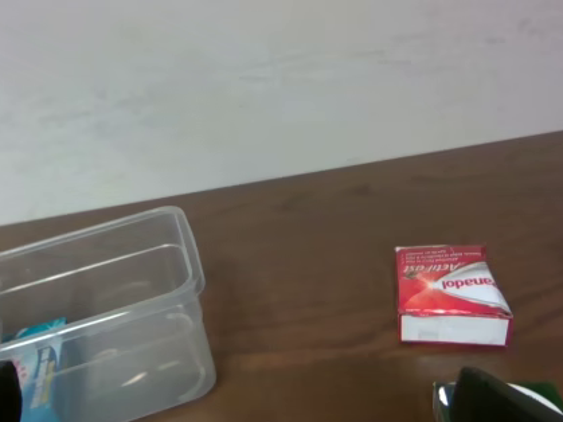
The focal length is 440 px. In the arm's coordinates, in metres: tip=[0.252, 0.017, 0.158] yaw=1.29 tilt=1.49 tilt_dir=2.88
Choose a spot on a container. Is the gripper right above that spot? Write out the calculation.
Container: pixel (109, 276)
Where the gripper would land: below the image
Error right in the image ≈ -0.141 m
Error up in the image ≈ 0.248 m
Image right, in the arm's axes = (cos(yaw), sin(yaw)) = (cos(1.29), sin(1.29)) = (0.277, 0.961)
Image up, in the arm's axes = (-sin(yaw), cos(yaw)) = (-0.961, 0.277)
Move = error right × image right + error up × image up = -0.141 × (0.277, 0.961) + 0.248 × (-0.961, 0.277) = (-0.277, -0.067) m
Target = tip + move = (0.252, 0.017) + (-0.277, -0.067) = (-0.025, -0.050) m
Distance to move = √((-0.277)² + (-0.067)²) = 0.285 m
Lined up (within 0.02 m)? 0.285 ≥ 0.02, so no
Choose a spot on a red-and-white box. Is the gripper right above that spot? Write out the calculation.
Red-and-white box: pixel (452, 307)
Where the gripper would land: below the image
Error right in the image ≈ 0.115 m
Error up in the image ≈ 0.171 m
Image right, in the arm's axes = (cos(yaw), sin(yaw)) = (cos(1.29), sin(1.29)) = (0.277, 0.961)
Image up, in the arm's axes = (-sin(yaw), cos(yaw)) = (-0.961, 0.277)
Move = error right × image right + error up × image up = 0.115 × (0.277, 0.961) + 0.171 × (-0.961, 0.277) = (-0.132, 0.158) m
Target = tip + move = (0.252, 0.017) + (-0.132, 0.158) = (0.120, 0.175) m
Distance to move = √((-0.132)² + 0.158²) = 0.206 m
Lined up (within 0.02 m)? 0.206 ≥ 0.02, so no
